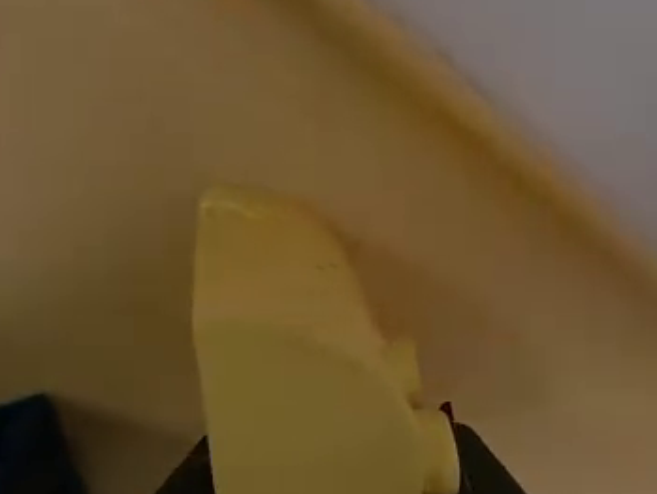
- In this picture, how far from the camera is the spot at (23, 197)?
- 3.4 inches
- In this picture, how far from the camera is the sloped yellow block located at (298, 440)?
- 2.8 inches
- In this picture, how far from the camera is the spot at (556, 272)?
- 4.0 inches
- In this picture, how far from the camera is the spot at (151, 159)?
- 3.5 inches
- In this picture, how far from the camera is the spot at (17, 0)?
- 3.1 inches
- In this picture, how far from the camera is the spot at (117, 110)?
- 3.4 inches
